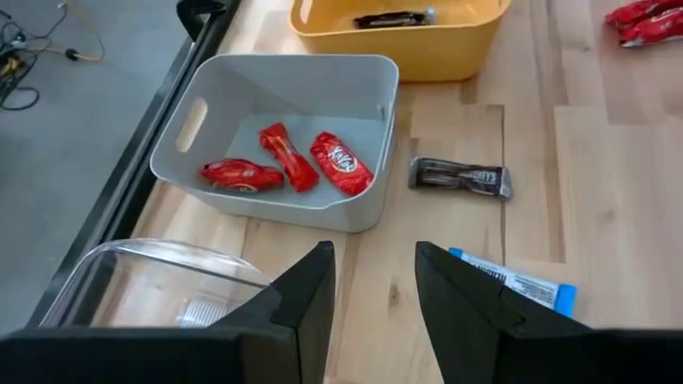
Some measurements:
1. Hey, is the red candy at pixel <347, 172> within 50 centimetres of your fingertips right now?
Yes.
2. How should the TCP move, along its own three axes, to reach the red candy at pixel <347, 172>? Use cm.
Left by 0.8 centimetres, down by 3.3 centimetres, forward by 20.7 centimetres.
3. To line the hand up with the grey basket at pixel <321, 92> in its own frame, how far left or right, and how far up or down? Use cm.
Left by 3.4 centimetres, up by 3.4 centimetres.
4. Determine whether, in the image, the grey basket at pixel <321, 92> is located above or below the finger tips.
Above.
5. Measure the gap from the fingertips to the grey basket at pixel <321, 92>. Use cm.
26.2 centimetres.
